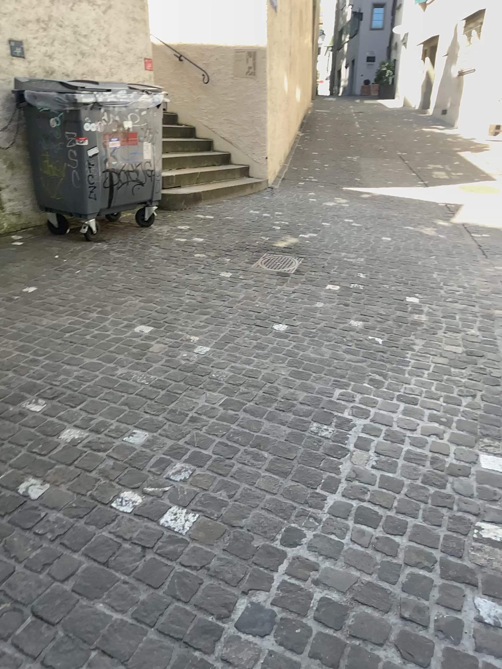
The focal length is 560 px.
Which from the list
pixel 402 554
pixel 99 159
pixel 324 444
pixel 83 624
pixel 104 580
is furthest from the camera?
pixel 99 159

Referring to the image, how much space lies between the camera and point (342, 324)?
11.7 feet

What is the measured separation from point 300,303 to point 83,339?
1495mm

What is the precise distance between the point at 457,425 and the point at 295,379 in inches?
31.3

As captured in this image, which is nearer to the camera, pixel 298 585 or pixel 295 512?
pixel 298 585

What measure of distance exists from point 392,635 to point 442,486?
0.72 meters

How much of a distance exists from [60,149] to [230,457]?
3523mm

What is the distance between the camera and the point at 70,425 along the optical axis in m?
2.33

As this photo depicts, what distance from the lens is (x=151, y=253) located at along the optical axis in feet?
15.7

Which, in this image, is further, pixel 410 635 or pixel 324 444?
pixel 324 444

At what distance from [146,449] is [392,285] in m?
2.80

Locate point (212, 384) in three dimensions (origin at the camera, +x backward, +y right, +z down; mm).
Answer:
(-2717, -196, 251)

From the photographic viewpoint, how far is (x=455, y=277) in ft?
15.6

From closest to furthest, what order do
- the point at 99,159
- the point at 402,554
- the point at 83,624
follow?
the point at 83,624 → the point at 402,554 → the point at 99,159

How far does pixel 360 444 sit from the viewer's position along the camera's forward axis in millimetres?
2330

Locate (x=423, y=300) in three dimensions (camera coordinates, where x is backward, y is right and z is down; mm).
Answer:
(-4117, 1265, -236)

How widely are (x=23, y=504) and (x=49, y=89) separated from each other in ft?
12.3

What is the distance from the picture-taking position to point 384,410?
2596 mm

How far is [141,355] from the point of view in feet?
9.72

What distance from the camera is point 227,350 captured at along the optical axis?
3.08m

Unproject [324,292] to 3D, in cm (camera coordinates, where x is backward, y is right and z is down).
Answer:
(-409, 53, -29)

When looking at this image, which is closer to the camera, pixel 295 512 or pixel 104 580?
pixel 104 580

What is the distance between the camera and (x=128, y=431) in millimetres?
2314
